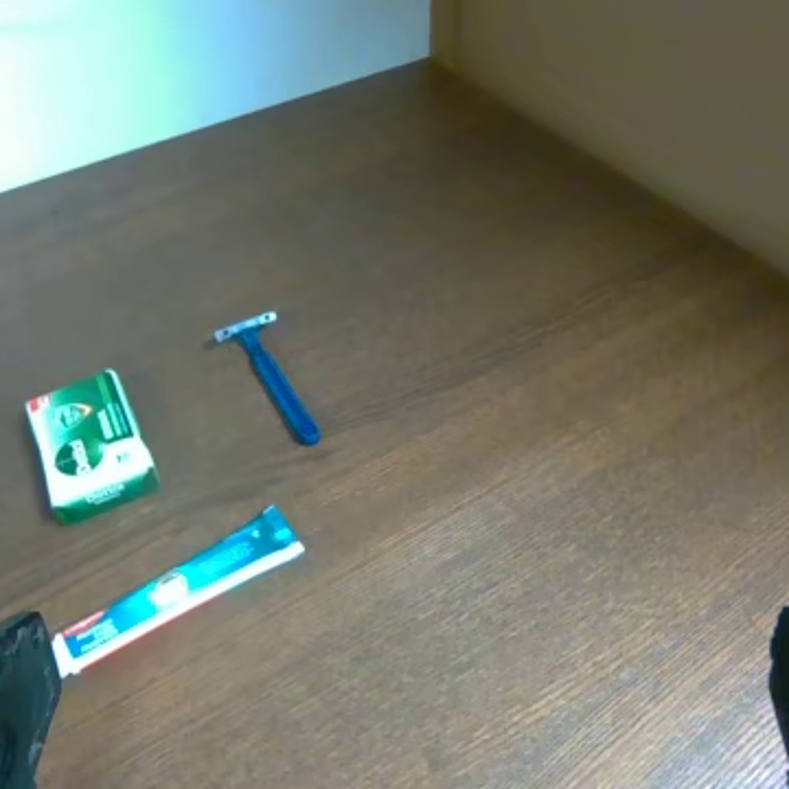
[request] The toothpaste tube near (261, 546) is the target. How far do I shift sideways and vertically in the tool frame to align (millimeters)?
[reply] 73 millimeters to the left / 164 millimeters down
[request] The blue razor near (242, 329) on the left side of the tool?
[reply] yes
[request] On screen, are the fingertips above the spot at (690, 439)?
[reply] no
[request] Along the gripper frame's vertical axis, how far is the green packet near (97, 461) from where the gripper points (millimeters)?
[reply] 131 millimeters down
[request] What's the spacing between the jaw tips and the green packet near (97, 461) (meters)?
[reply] 0.350 meters
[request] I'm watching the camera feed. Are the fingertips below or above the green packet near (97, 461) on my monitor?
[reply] below
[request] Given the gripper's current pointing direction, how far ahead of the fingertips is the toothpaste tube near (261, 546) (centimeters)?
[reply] 24.2 centimeters
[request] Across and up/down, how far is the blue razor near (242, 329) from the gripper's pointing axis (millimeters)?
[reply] 110 millimeters to the left / 96 millimeters down
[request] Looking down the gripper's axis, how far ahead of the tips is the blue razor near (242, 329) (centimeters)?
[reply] 40.1 centimeters
